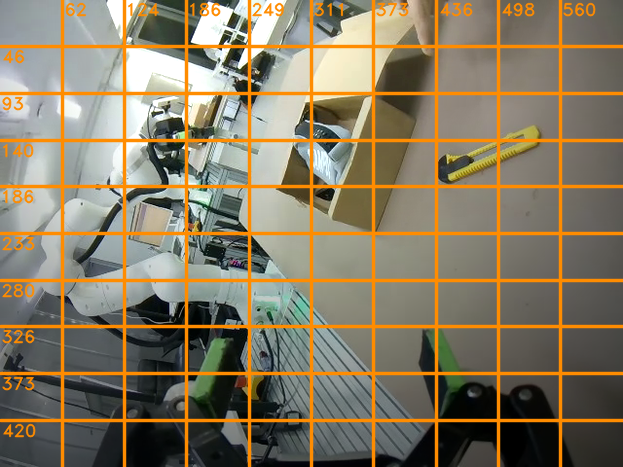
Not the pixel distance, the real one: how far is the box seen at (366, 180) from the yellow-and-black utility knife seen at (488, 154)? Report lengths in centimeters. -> 17.6 cm.
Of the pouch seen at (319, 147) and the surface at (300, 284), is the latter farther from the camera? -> Yes.
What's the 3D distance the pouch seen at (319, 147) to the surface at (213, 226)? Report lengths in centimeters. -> 199.0 cm.
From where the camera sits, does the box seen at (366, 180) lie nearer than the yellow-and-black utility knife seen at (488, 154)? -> No.
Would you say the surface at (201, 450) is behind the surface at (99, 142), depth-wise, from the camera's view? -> No.
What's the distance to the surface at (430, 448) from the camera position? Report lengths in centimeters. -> 7.3 cm.
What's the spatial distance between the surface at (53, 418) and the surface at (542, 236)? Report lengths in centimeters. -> 428.9 cm.
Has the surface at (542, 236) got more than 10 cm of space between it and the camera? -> Yes.
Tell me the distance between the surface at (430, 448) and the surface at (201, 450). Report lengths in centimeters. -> 5.8 cm.
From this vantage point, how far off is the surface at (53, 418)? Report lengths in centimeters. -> 268.6 cm.
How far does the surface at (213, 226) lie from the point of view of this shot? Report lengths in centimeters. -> 237.9 cm.
